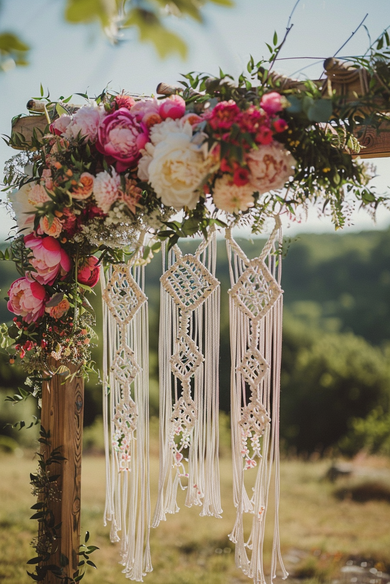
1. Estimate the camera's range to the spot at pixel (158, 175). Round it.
136 centimeters.
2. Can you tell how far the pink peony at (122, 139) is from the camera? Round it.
145 centimeters.
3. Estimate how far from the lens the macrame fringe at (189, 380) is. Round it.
164 centimeters.
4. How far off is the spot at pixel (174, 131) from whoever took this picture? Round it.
140 centimeters.
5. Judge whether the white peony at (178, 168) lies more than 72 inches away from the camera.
No.
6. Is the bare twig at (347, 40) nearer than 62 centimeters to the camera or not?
No.
